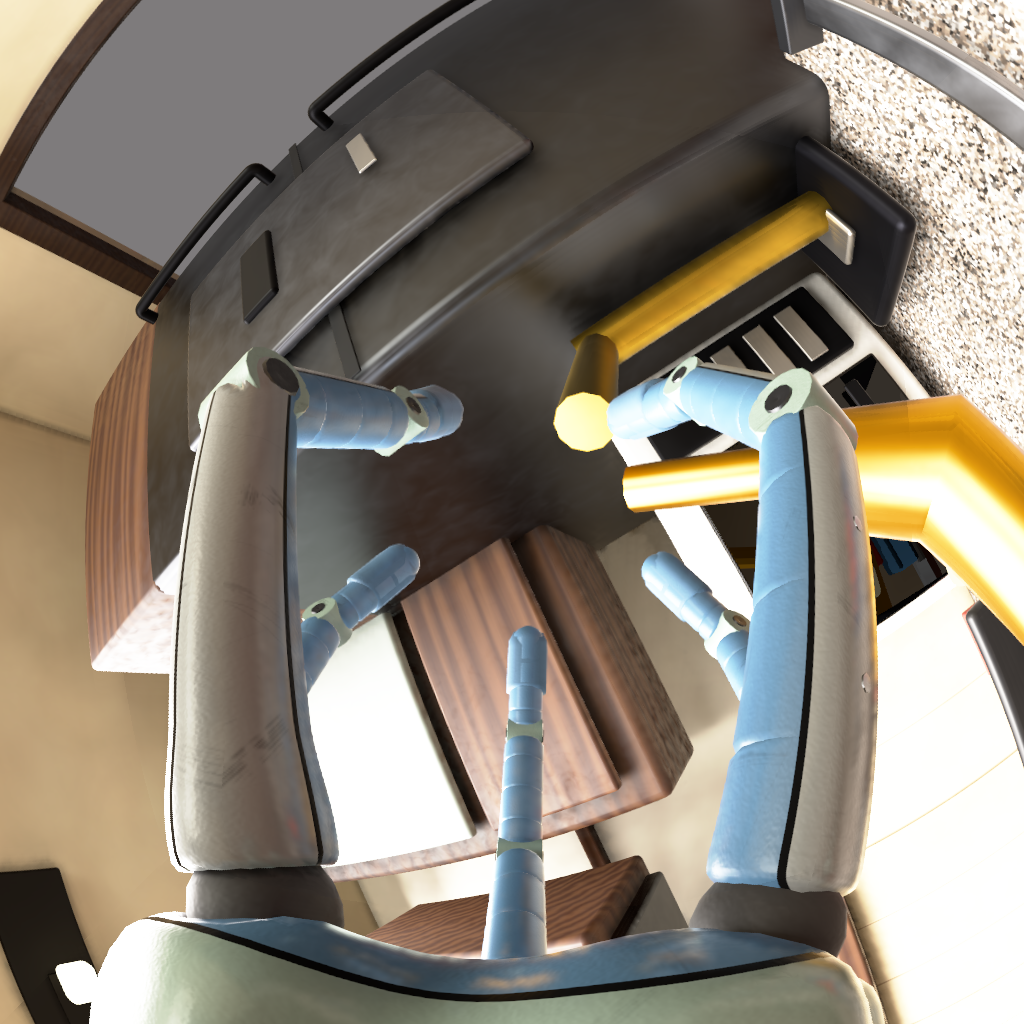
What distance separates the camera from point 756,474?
12.04 inches

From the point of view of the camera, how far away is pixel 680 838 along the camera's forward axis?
3.729ft

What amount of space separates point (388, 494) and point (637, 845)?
3.920 ft

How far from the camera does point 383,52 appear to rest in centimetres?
60.7

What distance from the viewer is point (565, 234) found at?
1.384ft

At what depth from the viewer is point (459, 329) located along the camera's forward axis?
0.477 metres

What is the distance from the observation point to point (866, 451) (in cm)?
25.3

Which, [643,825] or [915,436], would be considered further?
[643,825]

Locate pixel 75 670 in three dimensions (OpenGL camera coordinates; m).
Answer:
(-1.369, -0.497, -1.131)

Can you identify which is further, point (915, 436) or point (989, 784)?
point (989, 784)

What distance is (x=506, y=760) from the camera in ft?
0.527

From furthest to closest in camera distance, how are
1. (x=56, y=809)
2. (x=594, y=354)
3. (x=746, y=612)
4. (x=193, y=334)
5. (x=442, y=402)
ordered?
1. (x=56, y=809)
2. (x=193, y=334)
3. (x=746, y=612)
4. (x=594, y=354)
5. (x=442, y=402)

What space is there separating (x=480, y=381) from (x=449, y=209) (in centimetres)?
19.7

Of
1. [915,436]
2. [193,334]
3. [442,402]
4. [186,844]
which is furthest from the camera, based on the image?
[193,334]

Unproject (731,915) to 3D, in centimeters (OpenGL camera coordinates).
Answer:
(1.8, -3.3, -3.0)

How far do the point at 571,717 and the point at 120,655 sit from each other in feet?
2.805

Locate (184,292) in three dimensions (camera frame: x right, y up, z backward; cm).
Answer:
(-67.5, 45.2, -83.3)

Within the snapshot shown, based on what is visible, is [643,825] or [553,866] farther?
[553,866]

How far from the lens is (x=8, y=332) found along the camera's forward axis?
1.011 metres

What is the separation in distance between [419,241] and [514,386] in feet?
0.668

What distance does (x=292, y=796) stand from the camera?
3.6cm

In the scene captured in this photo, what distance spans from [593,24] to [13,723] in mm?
2023

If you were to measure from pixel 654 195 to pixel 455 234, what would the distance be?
205 mm
